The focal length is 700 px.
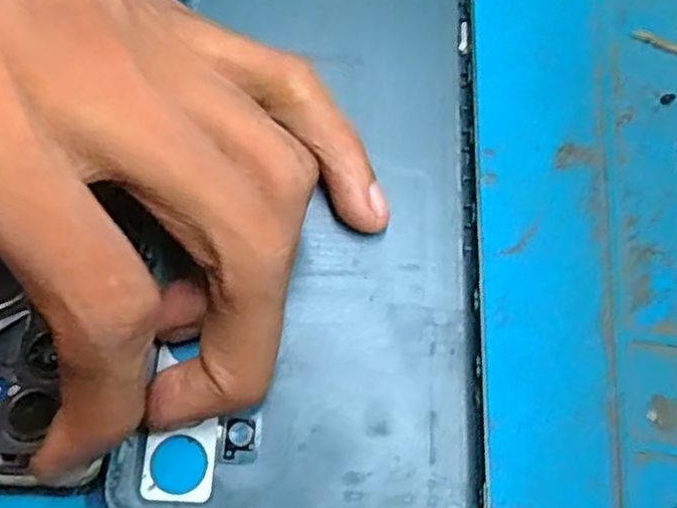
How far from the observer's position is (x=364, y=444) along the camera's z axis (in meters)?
0.146

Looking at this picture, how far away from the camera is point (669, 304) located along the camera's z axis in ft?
0.529

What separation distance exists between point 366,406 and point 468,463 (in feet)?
0.078

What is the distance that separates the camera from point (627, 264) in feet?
0.536

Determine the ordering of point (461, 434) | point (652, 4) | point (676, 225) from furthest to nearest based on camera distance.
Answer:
point (652, 4) → point (676, 225) → point (461, 434)

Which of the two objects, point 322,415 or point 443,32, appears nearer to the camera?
point 322,415

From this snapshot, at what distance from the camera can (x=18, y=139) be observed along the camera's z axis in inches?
4.08

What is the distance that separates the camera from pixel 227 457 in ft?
0.472

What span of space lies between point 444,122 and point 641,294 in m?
0.061

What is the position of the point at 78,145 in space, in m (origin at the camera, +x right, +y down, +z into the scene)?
(-0.043, -0.018, 0.114)

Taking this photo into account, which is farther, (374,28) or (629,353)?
(374,28)

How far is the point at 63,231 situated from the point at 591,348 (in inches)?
4.43

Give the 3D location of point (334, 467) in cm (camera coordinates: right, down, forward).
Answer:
(-0.1, 4.4, 14.4)

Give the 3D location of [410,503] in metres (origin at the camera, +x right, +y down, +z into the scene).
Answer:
(0.014, 0.050, 0.142)

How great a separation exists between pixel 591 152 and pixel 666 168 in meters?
0.019

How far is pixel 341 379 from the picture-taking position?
15.1 cm

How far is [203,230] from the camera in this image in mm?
120

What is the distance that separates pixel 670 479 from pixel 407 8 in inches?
5.04

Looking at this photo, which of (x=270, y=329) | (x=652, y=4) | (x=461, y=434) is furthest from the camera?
(x=652, y=4)

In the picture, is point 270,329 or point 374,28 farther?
point 374,28

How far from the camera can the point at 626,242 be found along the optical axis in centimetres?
16.5

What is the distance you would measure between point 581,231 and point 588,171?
0.016 metres

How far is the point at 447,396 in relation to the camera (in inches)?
5.89
